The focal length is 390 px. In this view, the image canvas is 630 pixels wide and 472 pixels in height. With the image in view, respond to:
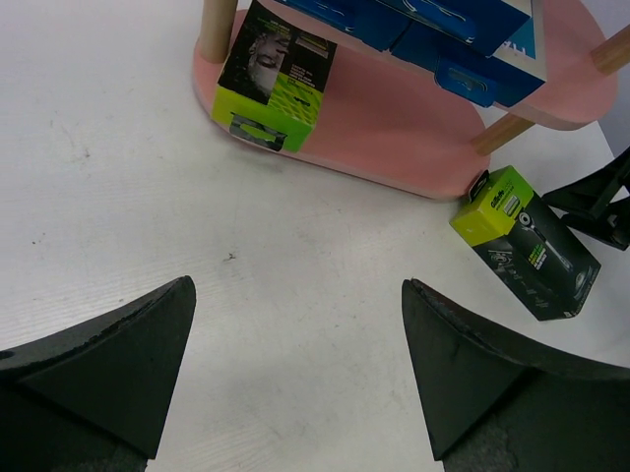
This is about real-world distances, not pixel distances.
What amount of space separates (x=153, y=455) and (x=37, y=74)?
409 millimetres

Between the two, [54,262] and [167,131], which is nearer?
[54,262]

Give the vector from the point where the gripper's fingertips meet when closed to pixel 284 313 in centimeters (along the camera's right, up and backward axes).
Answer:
(-2.3, -5.7, -24.5)

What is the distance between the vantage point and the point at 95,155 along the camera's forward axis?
371mm

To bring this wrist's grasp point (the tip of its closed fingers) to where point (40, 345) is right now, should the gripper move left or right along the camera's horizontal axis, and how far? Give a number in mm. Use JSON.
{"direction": "left", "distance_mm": 53}

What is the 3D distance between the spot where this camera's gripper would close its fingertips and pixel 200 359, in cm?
24.6

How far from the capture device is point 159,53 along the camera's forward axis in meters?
0.423

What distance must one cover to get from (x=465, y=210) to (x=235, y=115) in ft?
0.982

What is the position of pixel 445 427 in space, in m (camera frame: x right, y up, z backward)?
(0.035, -0.050, -0.102)

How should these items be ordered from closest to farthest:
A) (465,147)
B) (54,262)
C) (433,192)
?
(54,262)
(433,192)
(465,147)

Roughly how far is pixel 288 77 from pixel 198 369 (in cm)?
28.6

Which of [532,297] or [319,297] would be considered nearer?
[319,297]

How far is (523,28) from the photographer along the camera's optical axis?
0.279 meters

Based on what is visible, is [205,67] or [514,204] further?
[514,204]

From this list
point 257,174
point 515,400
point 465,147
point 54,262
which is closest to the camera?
point 515,400

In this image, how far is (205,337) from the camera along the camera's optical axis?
361mm

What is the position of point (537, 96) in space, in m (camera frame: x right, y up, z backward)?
(0.189, 0.120, -0.321)

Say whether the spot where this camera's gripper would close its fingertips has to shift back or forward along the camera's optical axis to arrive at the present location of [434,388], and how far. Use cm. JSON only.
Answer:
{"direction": "back", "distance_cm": 3.8}

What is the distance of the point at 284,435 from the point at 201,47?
39.5 centimetres

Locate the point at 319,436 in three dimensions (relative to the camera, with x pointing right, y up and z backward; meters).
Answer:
(0.006, -0.190, -0.373)

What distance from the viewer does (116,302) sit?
1.126 feet

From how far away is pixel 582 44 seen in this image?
0.368 m

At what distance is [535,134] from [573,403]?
0.677 meters

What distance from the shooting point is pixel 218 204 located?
40.1cm

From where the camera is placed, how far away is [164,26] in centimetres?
43.4

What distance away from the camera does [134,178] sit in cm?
37.8

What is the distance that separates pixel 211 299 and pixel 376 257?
0.630 feet
